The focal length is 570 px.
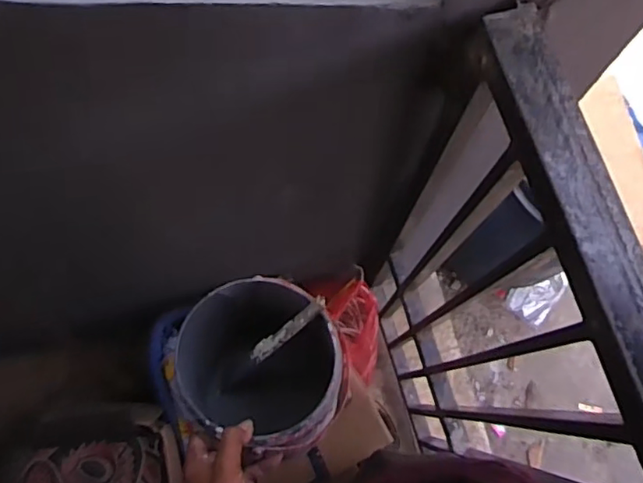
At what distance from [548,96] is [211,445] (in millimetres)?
468

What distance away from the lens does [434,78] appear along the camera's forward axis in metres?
0.607

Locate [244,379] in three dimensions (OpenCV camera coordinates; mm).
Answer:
(-104, 186, 771)

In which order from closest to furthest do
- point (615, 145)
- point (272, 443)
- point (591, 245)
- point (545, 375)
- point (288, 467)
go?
1. point (591, 245)
2. point (272, 443)
3. point (288, 467)
4. point (615, 145)
5. point (545, 375)

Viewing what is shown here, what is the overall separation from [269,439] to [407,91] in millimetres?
399

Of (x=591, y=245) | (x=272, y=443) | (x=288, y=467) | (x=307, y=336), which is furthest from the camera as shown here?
(x=288, y=467)

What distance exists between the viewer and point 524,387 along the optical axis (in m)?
1.781

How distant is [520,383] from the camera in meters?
1.783

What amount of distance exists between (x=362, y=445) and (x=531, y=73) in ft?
3.023

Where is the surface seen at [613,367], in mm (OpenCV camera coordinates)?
(223, 96, 438)

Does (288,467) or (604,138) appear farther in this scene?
(604,138)

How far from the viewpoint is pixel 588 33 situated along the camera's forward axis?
0.581 metres

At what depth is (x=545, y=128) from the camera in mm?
474

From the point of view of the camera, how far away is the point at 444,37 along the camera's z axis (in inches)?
21.01

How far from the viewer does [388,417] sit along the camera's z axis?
60.06 inches

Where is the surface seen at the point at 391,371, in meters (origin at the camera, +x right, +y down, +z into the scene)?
(0.186, 0.346, 1.523)

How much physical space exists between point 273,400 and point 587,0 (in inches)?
24.01

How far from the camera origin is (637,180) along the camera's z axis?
4.149 feet

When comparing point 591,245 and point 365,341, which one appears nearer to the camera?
point 591,245

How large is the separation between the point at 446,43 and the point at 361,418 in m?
0.873

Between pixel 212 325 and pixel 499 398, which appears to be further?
pixel 499 398

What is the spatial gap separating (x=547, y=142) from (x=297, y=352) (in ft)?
1.493

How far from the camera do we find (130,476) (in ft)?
3.928
